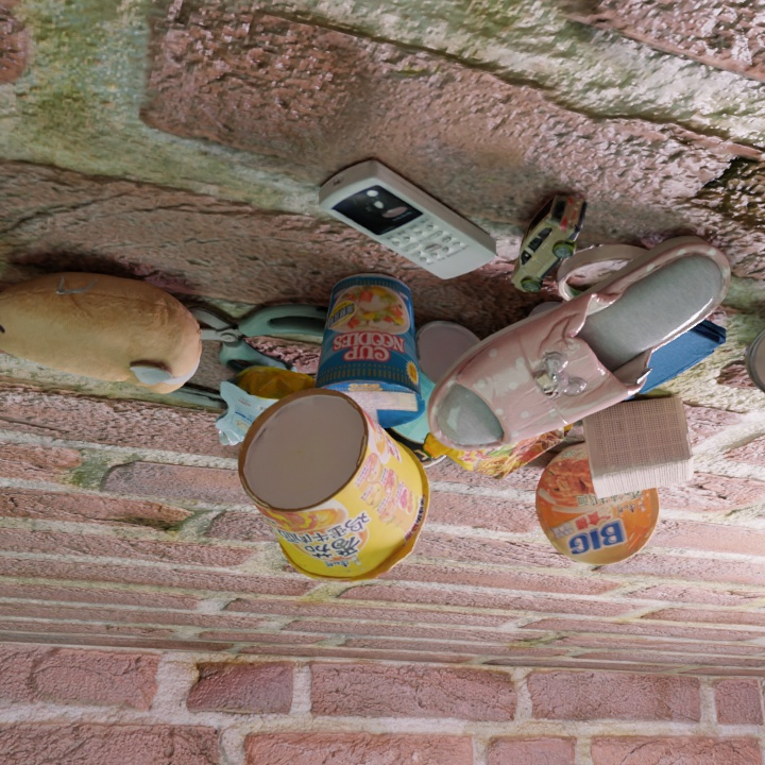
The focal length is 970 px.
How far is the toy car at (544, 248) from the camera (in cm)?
74.2
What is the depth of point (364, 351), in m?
0.775
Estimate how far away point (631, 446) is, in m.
1.045
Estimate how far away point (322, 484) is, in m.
0.724
